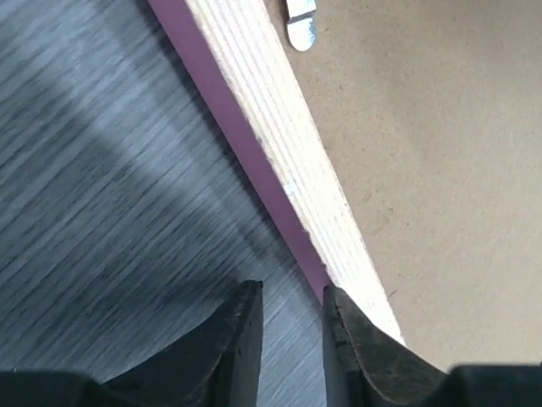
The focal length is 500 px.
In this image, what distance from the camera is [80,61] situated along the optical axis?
4.22 inches

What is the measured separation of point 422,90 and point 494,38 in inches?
1.48

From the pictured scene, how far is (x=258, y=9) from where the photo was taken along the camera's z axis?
11.3cm

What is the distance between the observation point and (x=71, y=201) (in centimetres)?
11.5

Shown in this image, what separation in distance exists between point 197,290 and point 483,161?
12.6 cm

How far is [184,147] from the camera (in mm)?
126

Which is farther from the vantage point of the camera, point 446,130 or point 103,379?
point 446,130

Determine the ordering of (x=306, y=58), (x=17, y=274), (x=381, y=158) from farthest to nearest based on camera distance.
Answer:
(x=381, y=158), (x=306, y=58), (x=17, y=274)

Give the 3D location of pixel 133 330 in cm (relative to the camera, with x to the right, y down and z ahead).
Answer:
(-3.7, 3.4, 13.5)

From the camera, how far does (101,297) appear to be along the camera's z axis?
0.127 meters

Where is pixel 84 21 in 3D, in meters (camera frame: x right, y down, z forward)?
(-0.038, -0.037, 0.105)

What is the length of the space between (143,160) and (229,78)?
0.028 metres

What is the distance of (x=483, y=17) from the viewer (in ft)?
0.550

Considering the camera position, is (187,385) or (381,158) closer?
(187,385)

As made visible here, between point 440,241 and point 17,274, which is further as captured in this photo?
point 440,241

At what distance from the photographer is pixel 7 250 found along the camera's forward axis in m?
0.111

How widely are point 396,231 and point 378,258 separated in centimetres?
1.2

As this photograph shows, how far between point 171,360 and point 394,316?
121 millimetres

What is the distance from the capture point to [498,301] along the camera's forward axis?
9.45 inches

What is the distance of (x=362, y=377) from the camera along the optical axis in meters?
0.077

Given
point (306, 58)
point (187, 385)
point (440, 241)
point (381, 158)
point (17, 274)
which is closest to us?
point (187, 385)

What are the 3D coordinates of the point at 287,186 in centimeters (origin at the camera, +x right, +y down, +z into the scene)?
(0.4, -0.4, 13.2)
